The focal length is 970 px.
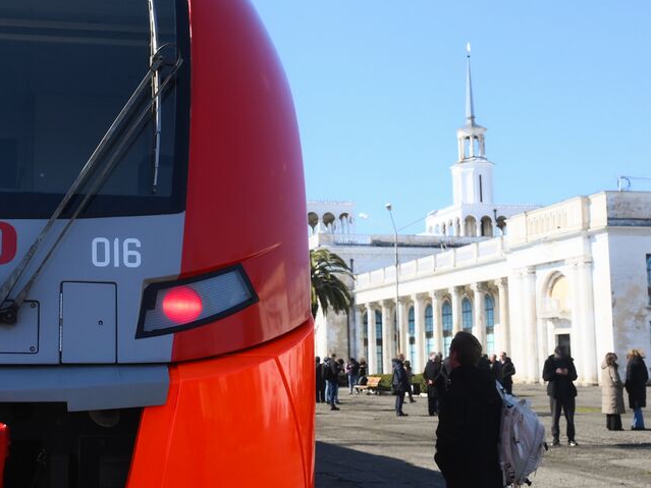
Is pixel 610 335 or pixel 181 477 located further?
pixel 610 335

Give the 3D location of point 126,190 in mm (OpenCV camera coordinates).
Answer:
(-638, -174, 3060)

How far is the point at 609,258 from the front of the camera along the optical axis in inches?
2107

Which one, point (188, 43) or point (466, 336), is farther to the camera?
point (466, 336)

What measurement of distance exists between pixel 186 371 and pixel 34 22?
1366mm

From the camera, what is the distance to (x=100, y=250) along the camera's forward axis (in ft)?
9.60

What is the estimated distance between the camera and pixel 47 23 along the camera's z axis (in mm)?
3297

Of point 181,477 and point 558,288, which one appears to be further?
point 558,288

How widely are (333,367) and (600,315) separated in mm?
28414

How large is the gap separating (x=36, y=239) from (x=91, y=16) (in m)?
0.93

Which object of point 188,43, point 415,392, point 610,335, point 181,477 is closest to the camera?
point 181,477

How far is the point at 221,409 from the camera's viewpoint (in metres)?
2.87

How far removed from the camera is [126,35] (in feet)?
11.0

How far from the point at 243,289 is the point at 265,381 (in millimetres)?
302

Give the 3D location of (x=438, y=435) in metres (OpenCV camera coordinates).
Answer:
(0.59, 1.02, 5.24)

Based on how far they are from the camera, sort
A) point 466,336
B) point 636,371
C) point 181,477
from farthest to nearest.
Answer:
point 636,371 → point 466,336 → point 181,477

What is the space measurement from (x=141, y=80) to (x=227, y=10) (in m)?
0.47

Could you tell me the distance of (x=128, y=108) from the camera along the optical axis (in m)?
3.18

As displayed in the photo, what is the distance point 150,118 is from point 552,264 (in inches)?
2220

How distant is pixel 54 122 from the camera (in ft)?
10.4

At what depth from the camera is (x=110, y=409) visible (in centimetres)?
274

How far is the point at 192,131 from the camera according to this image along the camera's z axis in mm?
3209

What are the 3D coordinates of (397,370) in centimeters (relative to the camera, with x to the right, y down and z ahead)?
(193, 347, 2694)
